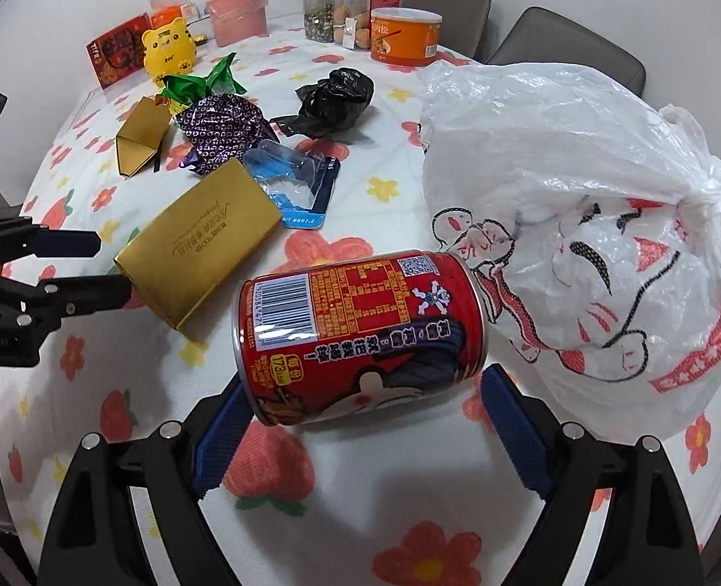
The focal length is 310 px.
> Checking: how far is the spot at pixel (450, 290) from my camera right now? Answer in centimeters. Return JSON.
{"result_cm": 10.9}
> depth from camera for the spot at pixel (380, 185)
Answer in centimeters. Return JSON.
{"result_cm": 22.3}
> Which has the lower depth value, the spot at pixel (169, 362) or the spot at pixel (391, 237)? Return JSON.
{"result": "spot at pixel (169, 362)"}
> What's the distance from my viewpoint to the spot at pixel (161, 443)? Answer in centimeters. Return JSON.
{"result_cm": 6.5}
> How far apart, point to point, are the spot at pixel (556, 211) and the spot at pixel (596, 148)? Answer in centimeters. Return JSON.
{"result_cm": 2.6}
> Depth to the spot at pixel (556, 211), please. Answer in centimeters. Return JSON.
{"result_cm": 8.3}
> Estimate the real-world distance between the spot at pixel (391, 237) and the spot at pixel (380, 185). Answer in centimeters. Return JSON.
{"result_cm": 5.0}
